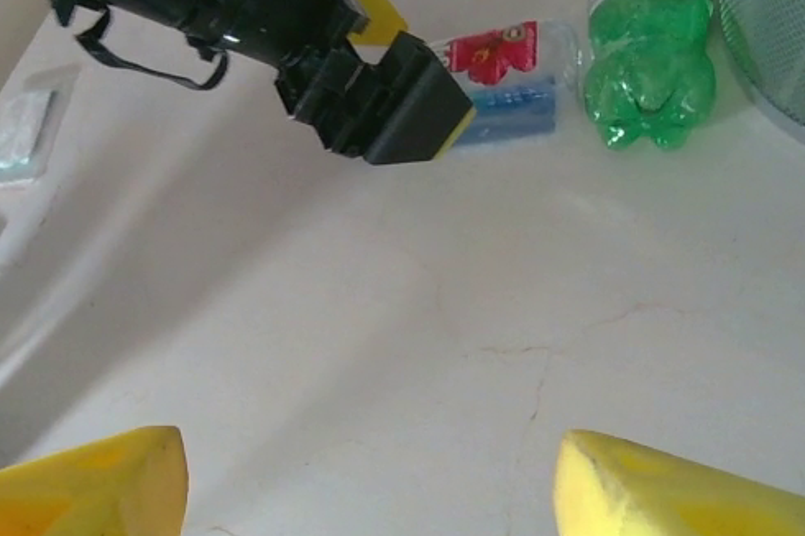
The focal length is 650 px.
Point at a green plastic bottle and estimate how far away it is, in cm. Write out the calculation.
Pixel: (651, 79)
Endpoints: (590, 16), (710, 16)
Span in pixels = 710 - 590 = 120 px
Physical span ~ 5.8 cm
Distance from the camera = focal length * physical span / span in pixels = 650 * 5.8 / 120 = 31.4 cm
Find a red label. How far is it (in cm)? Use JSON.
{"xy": [490, 55], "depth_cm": 35.7}
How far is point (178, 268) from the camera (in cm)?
47.4
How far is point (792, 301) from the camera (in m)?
0.290
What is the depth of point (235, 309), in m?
0.434
